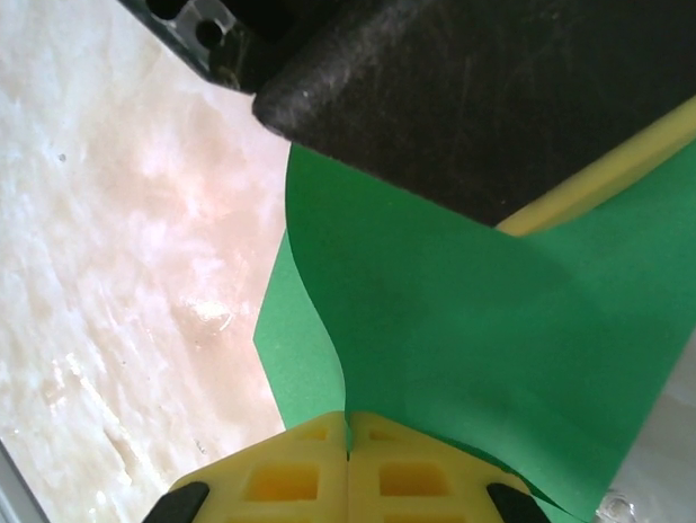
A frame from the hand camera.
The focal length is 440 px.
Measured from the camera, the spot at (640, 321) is 8.8 cm away.
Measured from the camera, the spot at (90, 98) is 17.8 cm away.
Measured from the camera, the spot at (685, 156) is 8.1 cm away.
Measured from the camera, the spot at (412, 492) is 7.1 cm away.
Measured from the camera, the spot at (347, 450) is 7.3 cm away.
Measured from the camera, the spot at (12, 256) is 22.3 cm away.
